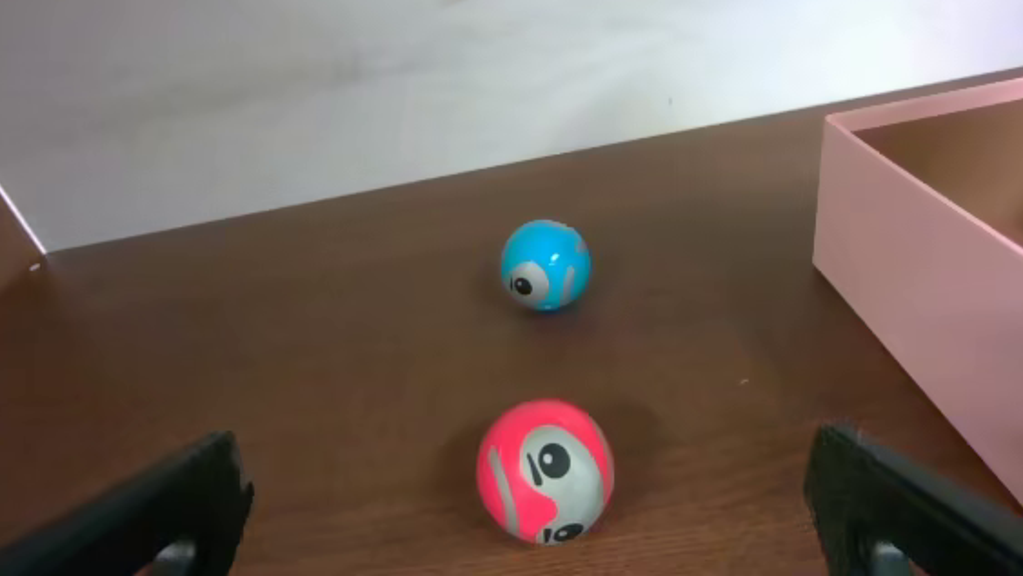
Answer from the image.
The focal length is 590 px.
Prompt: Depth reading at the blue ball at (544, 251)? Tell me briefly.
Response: The camera is 14.6 inches from the blue ball at (544, 251).

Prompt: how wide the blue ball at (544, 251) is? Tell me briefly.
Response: About 2.2 inches, judging by the image.

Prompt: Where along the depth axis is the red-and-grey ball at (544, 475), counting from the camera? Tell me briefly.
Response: It's roughly 8.9 inches from the lens.

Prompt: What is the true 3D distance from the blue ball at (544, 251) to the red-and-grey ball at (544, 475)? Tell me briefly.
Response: Best guess: 6.6 inches.

